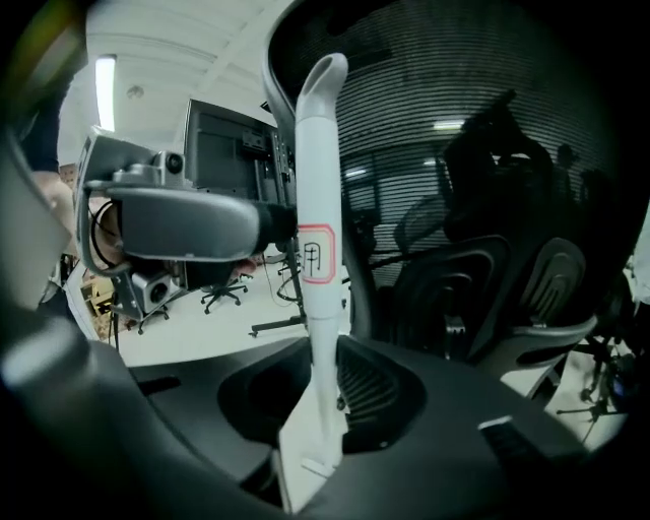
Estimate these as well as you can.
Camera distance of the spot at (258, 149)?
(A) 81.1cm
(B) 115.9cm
(A)
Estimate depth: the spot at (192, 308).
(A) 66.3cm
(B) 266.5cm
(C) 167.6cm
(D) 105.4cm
(C)
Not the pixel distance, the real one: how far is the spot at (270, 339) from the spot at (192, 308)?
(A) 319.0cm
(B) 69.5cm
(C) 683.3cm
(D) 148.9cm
(D)
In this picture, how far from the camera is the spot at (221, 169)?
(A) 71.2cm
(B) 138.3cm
(A)
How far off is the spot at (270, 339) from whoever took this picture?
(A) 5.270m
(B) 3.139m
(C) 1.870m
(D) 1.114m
(D)
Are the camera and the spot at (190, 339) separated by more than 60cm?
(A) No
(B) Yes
(B)
